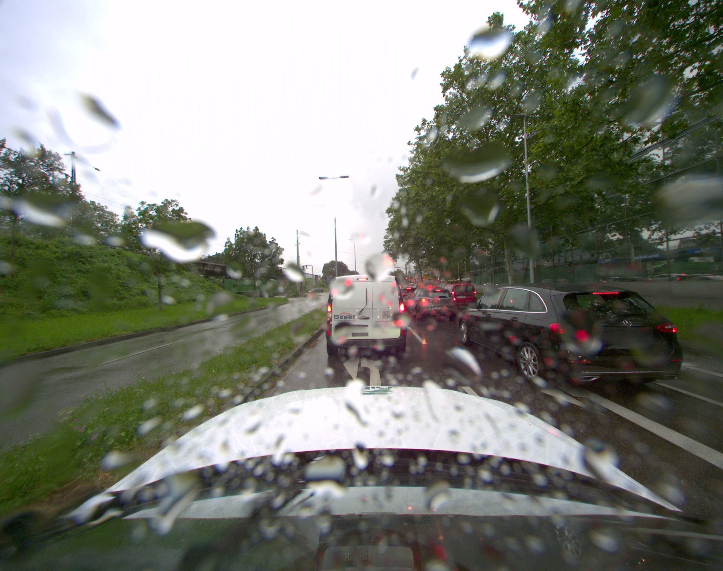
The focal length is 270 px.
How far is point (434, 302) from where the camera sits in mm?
11430

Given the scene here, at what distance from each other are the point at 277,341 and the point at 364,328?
244 centimetres

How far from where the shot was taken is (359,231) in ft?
18.6

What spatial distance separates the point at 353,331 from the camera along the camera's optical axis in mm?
5571

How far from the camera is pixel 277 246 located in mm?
32356

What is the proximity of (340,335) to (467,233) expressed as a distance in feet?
66.2

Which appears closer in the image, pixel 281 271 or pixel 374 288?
pixel 374 288

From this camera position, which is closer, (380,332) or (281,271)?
(380,332)

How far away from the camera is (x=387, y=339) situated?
18.1ft

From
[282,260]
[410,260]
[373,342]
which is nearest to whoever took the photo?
[373,342]

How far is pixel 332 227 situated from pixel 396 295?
6.58 ft

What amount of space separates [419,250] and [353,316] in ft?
112

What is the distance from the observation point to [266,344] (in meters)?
5.88

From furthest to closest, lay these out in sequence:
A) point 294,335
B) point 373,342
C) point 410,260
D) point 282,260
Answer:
point 410,260 > point 282,260 > point 294,335 > point 373,342

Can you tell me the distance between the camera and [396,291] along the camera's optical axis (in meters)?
5.64

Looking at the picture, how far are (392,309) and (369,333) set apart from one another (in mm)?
688

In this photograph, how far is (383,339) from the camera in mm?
5604

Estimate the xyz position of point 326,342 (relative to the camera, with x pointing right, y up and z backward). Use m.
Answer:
(-0.82, -1.20, -5.56)

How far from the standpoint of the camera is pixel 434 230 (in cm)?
1896

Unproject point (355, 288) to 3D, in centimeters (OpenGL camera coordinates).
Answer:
(-23, -10, -562)

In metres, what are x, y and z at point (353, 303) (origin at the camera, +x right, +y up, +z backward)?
(-0.27, -0.40, -5.61)

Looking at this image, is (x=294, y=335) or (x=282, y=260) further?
(x=282, y=260)

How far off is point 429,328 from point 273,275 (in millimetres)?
25012
